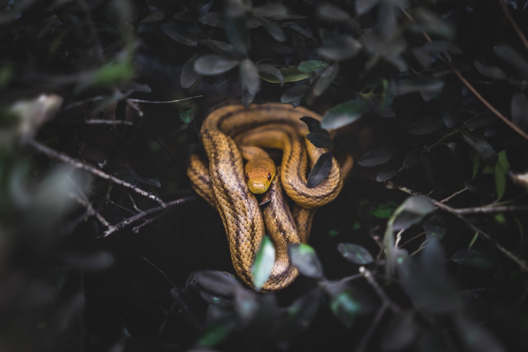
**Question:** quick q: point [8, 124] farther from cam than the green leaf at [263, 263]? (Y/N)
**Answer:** N

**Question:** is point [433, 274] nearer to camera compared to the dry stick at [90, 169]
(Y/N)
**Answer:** Y

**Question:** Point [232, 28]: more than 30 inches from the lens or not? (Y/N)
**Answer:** N

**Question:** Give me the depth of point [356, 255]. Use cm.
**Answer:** 43 centimeters

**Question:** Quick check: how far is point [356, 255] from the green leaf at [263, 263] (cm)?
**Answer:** 12 centimeters

